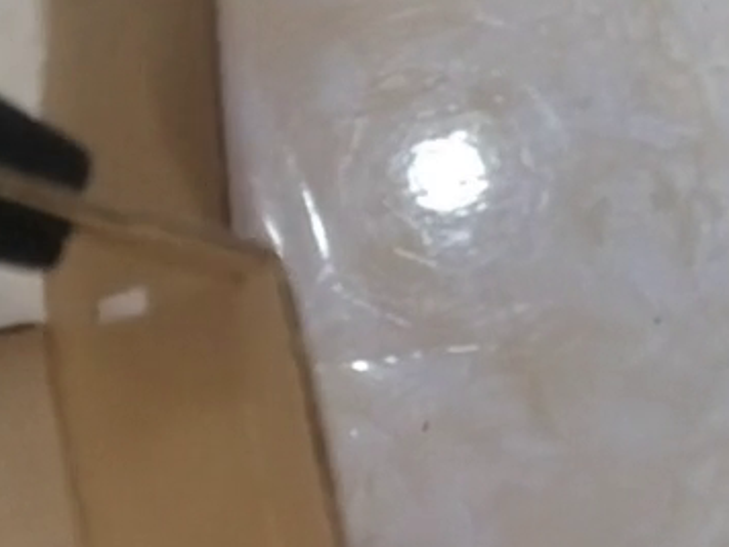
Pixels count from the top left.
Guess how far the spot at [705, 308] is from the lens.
251 mm.
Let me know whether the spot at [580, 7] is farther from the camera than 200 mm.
Yep.
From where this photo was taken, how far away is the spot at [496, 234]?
254 mm.
